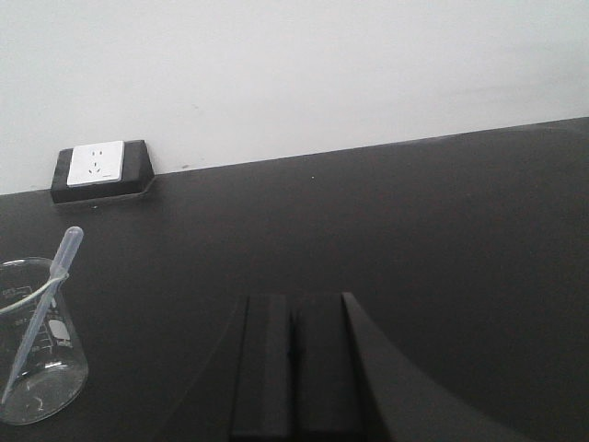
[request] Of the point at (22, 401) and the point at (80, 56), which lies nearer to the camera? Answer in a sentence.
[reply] Of the point at (22, 401) and the point at (80, 56), the camera is closer to the point at (22, 401).
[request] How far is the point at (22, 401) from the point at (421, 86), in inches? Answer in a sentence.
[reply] The point at (22, 401) and the point at (421, 86) sit about 28.8 inches from each other.
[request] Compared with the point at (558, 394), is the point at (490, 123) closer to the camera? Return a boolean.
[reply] false
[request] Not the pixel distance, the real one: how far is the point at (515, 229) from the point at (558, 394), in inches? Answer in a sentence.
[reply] Taking depth into account, the point at (515, 229) and the point at (558, 394) are 9.1 inches apart.
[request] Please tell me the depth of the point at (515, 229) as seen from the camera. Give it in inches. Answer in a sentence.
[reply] The point at (515, 229) sits 19.3 inches from the camera.
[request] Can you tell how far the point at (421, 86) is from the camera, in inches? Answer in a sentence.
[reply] The camera sees the point at (421, 86) at a depth of 31.8 inches.
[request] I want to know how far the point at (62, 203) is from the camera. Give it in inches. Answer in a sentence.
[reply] The depth of the point at (62, 203) is 29.5 inches.
